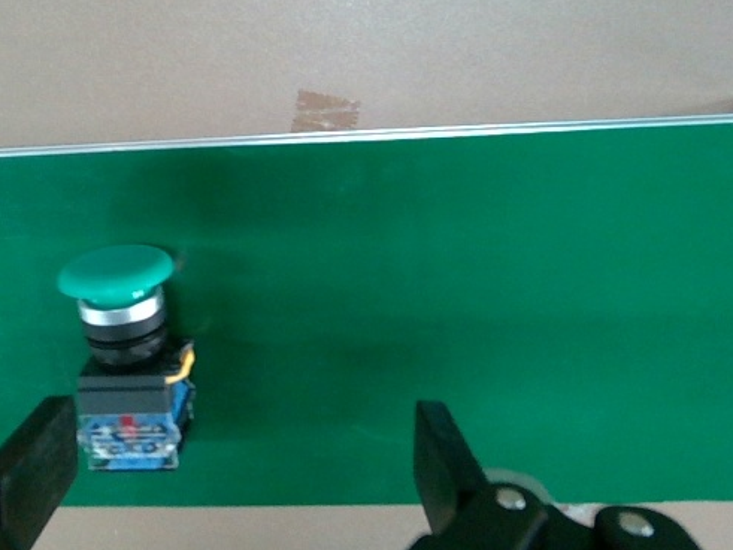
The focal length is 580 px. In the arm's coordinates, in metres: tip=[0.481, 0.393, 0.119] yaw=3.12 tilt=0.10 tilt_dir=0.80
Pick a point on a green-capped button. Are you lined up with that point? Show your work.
Green-capped button: at (117, 277)
Going straight down, the gripper lands at: (269, 336)
Offset right in the image ≈ -0.050 m
Offset up in the image ≈ 0.029 m
Image right, in the arm's axes = (cos(yaw), sin(yaw)) = (cos(3.12), sin(3.12)) = (-1.000, 0.022)
Image up, in the arm's axes = (-sin(yaw), cos(yaw)) = (-0.022, -1.000)
Move = offset right × image right + offset up × image up = -0.050 × (-1.000, 0.022) + 0.029 × (-0.022, -1.000) = (0.049, -0.030) m
Goal = tip + move = (0.481, 0.393) + (0.049, -0.030) = (0.530, 0.363) m
Distance to move = √(0.049² + (-0.030)²) = 0.057 m
Lined up (within 0.02 m)? 0.057 ≥ 0.02, so no
